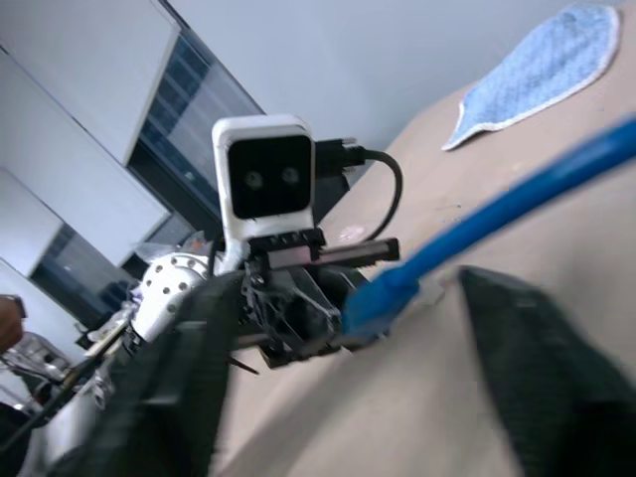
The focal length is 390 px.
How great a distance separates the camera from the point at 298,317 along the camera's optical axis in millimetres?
177

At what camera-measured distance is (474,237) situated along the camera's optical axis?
0.077 meters

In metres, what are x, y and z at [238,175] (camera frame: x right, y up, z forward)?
(-0.036, 0.030, 0.188)

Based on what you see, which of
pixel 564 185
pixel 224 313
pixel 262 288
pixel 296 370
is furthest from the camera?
pixel 296 370

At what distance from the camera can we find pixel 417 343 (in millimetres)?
277

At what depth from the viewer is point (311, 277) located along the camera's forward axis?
180 mm

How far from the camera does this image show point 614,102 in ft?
1.074

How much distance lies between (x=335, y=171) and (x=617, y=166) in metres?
0.157

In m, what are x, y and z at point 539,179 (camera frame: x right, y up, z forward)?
(0.040, 0.010, 0.069)

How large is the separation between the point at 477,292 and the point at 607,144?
4.1cm

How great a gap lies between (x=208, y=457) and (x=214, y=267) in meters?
0.201

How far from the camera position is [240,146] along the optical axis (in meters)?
0.182

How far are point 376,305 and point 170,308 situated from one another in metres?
0.214

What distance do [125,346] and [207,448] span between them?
0.240 meters

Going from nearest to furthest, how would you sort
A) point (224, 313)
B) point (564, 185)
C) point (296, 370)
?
1. point (564, 185)
2. point (224, 313)
3. point (296, 370)

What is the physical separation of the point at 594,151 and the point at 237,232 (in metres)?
0.164

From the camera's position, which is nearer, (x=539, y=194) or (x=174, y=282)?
(x=539, y=194)

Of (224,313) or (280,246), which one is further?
(280,246)

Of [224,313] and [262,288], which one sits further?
[262,288]

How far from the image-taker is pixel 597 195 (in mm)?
259

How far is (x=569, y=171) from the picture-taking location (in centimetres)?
6.6

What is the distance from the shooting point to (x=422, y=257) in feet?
0.279

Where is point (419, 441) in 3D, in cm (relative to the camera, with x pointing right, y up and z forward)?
(5.8, -11.1, 21.2)
